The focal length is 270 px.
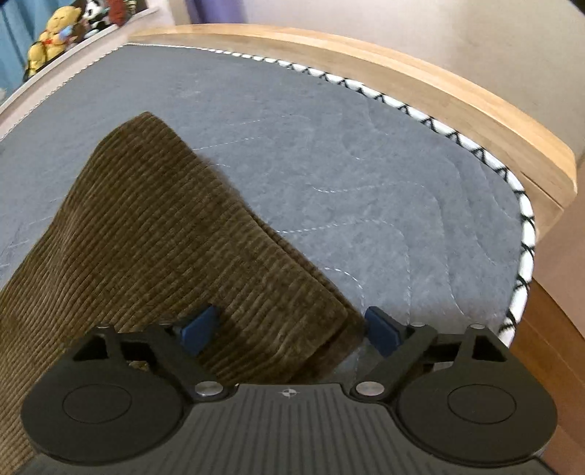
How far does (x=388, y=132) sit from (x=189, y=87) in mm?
323

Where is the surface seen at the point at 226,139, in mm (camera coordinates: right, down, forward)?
(-67, -112, 270)

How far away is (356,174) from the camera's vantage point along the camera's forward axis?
0.214 meters

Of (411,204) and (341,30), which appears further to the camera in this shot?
(341,30)

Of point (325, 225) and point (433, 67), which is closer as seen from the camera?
point (325, 225)

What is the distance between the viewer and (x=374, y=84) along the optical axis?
267 millimetres

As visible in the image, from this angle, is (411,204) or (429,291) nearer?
(429,291)

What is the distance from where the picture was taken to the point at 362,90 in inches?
11.01

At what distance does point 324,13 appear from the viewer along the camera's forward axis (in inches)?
22.86

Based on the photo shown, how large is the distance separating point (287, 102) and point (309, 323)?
258 mm

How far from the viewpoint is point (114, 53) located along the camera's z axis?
2.558ft

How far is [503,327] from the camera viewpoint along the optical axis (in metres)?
0.134

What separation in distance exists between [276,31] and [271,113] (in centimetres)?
21.4

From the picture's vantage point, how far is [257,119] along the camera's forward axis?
282 millimetres

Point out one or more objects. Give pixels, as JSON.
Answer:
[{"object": "pants", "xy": [154, 249]}]

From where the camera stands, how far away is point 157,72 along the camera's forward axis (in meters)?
0.456

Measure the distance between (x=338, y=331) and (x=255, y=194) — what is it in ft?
0.420

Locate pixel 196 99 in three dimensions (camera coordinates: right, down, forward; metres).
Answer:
(-0.135, -0.211, 0.340)
